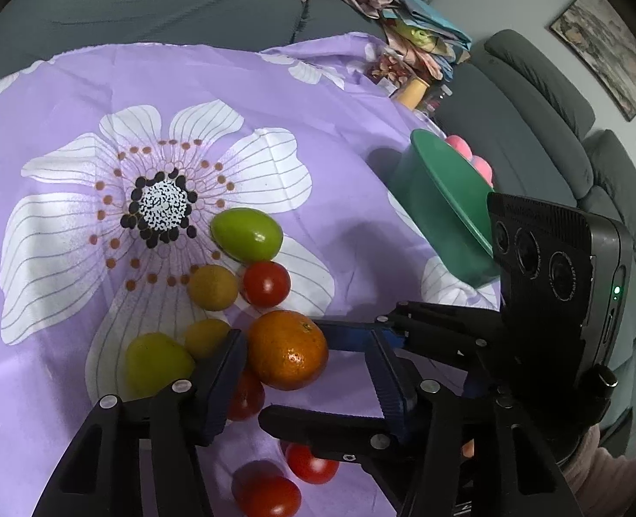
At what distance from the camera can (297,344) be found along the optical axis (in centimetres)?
11.6

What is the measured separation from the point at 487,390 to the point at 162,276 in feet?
0.579

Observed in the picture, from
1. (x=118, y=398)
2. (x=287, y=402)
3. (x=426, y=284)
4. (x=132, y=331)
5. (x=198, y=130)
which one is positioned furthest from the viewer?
(x=426, y=284)

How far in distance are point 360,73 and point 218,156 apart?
592 mm

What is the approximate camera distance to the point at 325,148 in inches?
9.12

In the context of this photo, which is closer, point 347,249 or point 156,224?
point 156,224

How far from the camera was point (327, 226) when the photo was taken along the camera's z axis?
208 mm

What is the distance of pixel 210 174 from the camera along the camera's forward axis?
16.6 centimetres

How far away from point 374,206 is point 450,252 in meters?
0.081

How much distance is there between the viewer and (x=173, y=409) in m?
0.059

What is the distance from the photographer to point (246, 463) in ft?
0.334

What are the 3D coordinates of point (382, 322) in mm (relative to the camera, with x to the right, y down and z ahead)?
(37, 37, 148)

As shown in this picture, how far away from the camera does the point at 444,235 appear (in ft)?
0.715

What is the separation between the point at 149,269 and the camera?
128mm

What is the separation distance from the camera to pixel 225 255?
0.160m

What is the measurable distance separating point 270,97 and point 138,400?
34.2 centimetres

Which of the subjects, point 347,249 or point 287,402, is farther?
point 347,249

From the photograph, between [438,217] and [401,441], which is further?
[438,217]

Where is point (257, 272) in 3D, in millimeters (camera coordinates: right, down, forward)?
(-34, 8, 146)

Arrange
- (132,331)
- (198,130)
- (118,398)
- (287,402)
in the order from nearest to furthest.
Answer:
(118,398)
(132,331)
(287,402)
(198,130)

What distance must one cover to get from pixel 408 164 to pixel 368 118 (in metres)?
0.189

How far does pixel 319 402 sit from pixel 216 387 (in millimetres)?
86

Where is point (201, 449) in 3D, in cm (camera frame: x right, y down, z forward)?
(-5.6, 9.3, 9.6)
